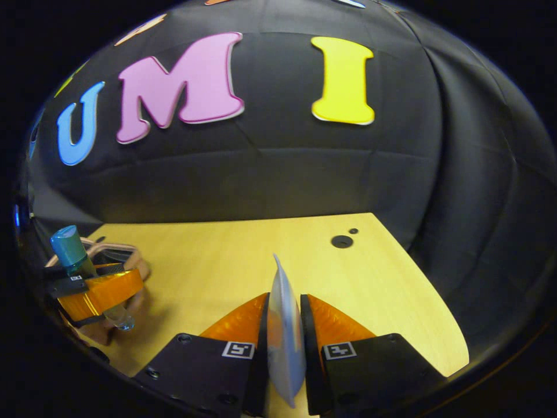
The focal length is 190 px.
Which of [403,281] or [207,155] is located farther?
[207,155]

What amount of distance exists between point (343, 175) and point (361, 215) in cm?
16.4

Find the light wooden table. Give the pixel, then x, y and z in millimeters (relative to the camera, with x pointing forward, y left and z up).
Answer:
(238,255), at (403, 91, -119)

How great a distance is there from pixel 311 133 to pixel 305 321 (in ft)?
1.37

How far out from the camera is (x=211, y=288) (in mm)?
307

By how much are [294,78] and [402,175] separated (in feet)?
1.41

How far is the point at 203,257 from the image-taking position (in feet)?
1.30

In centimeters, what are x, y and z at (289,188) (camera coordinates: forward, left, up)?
(48.7, -3.0, 6.2)

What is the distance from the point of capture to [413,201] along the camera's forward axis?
52.3 cm

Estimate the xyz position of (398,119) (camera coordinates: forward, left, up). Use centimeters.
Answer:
(37.3, -32.4, 28.2)

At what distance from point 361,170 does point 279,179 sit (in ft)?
0.73

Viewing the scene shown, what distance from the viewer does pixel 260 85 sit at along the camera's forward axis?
1.059ft

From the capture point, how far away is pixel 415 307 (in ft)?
0.68

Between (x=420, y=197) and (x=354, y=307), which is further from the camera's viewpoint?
(x=420, y=197)

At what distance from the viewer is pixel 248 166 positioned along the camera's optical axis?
44.2 cm

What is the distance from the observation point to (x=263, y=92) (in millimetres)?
333

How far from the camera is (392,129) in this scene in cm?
39.0

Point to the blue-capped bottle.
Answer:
(73, 249)
